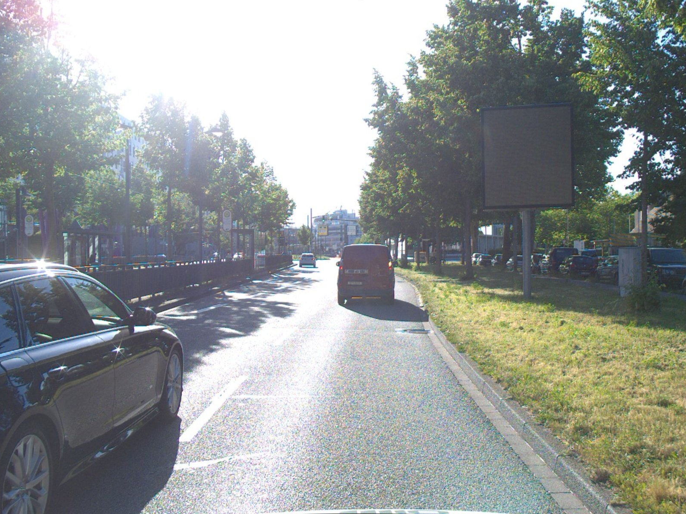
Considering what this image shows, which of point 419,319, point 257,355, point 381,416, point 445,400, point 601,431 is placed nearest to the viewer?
point 601,431

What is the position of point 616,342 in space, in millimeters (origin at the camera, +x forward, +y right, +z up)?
(10042, 3996, -1196)

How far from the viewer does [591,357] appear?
8970 mm

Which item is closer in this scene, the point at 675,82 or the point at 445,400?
the point at 445,400

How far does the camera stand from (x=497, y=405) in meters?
7.35

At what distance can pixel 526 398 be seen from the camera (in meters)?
6.92

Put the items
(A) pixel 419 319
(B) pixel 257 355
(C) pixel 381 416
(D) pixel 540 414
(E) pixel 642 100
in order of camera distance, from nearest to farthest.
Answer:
(D) pixel 540 414, (C) pixel 381 416, (B) pixel 257 355, (E) pixel 642 100, (A) pixel 419 319

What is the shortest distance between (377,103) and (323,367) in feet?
84.7

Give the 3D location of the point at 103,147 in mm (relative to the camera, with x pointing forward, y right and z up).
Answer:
(15530, -5334, 2317)

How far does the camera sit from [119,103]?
1532 centimetres

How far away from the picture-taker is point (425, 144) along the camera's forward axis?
107 ft

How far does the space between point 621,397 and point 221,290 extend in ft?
71.7

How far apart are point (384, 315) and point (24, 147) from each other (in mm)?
9276

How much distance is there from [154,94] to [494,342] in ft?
54.9

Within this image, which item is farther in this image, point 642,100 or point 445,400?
point 642,100

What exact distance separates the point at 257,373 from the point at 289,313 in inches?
364

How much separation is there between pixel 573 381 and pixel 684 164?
8301 millimetres

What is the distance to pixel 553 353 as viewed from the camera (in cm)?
944

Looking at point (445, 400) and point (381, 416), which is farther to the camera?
point (445, 400)

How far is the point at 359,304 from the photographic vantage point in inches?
842

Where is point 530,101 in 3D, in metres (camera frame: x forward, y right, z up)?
(21.18, 5.77, 4.58)

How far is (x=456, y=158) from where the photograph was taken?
36730 mm

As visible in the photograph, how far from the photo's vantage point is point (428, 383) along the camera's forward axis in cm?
863
